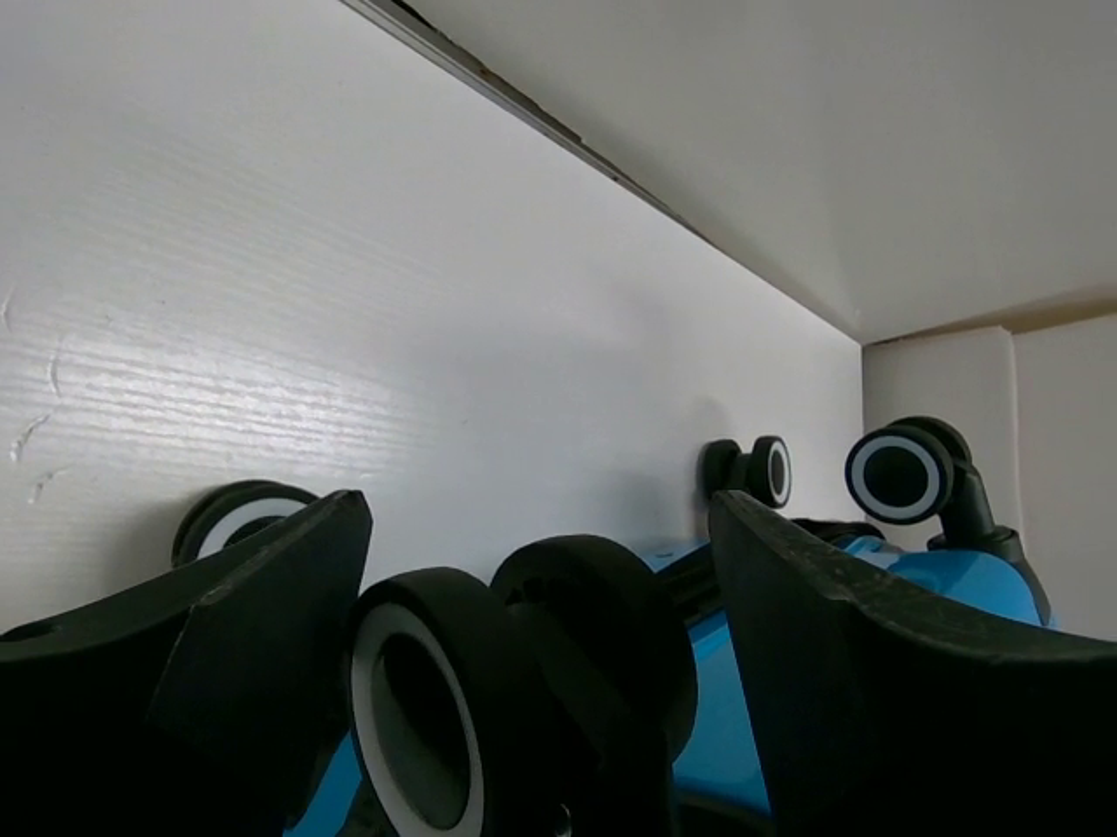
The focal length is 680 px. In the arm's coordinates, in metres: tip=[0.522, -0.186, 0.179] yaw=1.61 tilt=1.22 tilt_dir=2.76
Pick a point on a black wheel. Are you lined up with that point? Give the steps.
Black wheel: at (234, 510)
Where the gripper would land if lowered vertically: (237, 520)
Offset right in the image ≈ -0.010 m
Offset up in the image ≈ 0.003 m
Image right, in the arm's axes = (cos(yaw), sin(yaw)) = (cos(1.61), sin(1.61)) = (-0.039, 0.999)
Image up, in the arm's axes = (-sin(yaw), cos(yaw)) = (-0.999, -0.039)
Move = offset right * image right + offset up * image up = -0.010 * (-0.039, 0.999) + 0.003 * (-0.999, -0.039) = (-0.003, -0.010) m
New position = tip + move = (0.522, -0.186) + (-0.003, -0.010) = (0.519, -0.196) m
Distance to move = sqrt((-0.003)^2 + (-0.010)^2) = 0.010 m
Lined up (within 0.02 m)? 0.010 < 0.02, so yes
